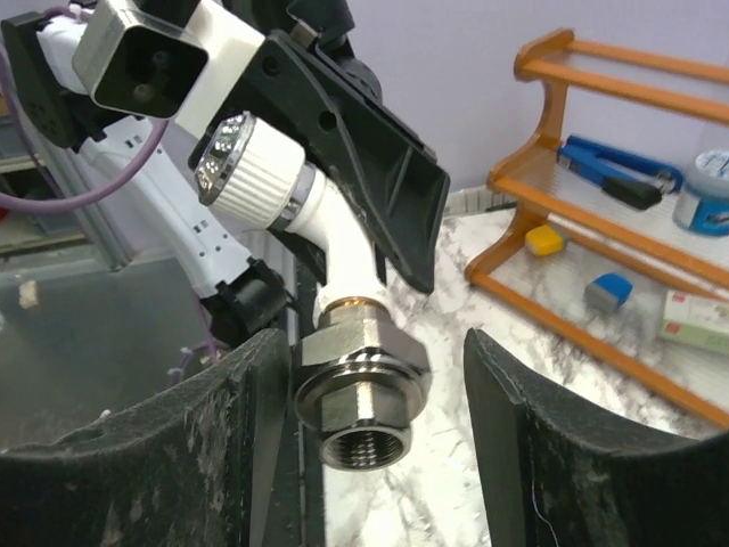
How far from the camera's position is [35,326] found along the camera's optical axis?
764mm

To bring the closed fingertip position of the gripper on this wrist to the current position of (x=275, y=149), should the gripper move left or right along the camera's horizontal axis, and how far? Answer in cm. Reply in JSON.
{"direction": "left", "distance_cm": 3.5}

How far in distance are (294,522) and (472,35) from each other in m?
0.665

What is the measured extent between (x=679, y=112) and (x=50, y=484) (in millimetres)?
533

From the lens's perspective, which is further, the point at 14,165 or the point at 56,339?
the point at 14,165

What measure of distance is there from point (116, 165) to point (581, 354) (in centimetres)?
55.7

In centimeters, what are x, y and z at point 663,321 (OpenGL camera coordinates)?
(35.3, -5.7, -56.0)

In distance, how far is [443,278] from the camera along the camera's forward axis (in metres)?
0.727

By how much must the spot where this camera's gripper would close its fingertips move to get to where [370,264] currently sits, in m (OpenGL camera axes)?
(-0.001, 0.023, -0.028)

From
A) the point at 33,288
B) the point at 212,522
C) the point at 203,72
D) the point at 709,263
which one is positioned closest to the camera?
the point at 212,522

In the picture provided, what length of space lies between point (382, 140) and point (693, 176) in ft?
1.392

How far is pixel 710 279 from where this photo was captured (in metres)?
0.454

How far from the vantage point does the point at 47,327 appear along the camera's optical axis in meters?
0.757

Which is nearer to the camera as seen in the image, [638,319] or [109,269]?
[638,319]

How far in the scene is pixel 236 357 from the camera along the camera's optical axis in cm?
12.0

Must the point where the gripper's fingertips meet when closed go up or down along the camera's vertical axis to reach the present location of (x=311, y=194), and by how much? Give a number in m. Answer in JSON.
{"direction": "up", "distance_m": 0.049}

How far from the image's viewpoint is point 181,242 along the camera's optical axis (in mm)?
525

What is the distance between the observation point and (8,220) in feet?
8.326

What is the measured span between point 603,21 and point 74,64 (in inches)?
29.16

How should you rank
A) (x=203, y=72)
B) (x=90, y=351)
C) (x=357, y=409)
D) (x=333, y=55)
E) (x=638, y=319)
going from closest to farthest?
1. (x=357, y=409)
2. (x=203, y=72)
3. (x=333, y=55)
4. (x=638, y=319)
5. (x=90, y=351)

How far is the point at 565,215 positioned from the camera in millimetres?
554

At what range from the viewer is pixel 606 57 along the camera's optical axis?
1.794ft

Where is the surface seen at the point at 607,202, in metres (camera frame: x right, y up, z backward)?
(0.288, 0.084, -0.567)

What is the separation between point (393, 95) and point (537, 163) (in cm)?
24.3

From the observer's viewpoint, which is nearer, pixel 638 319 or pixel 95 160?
pixel 95 160

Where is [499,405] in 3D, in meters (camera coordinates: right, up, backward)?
(0.026, -0.026, -0.094)

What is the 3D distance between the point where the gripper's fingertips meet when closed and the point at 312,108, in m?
0.105
